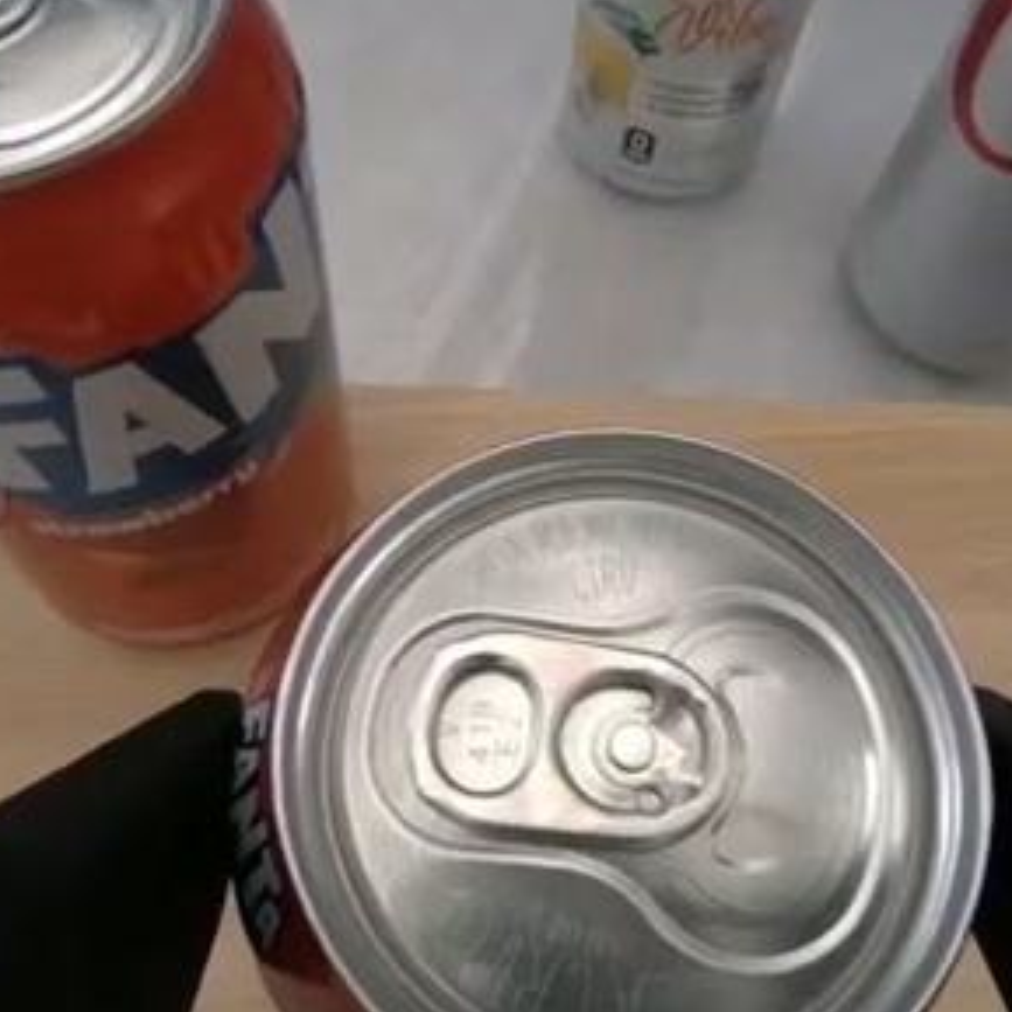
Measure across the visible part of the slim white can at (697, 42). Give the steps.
Real size ≈ 5.2 cm
Endpoints: (578, 28), (789, 54)
Size in the image = √((789 - 578)² + (54 - 28)²) = 213 px
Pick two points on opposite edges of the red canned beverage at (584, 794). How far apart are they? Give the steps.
Real size ≈ 5.8 cm
Endpoints: (236, 794), (989, 794)
Size in the image = 989 - 236 = 753 px
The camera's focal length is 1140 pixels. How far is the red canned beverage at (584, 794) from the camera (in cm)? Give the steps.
Depth = focal length × real size / size in the image = 1140 × 5.8 / 753 = 8.8 cm
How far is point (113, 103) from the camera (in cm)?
11.2
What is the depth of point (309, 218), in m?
0.14
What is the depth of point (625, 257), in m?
0.31
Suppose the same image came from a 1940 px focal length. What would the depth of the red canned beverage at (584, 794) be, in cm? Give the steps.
Depth = focal length × real size / size in the image = 1940 × 5.8 / 753 = 14.9 cm
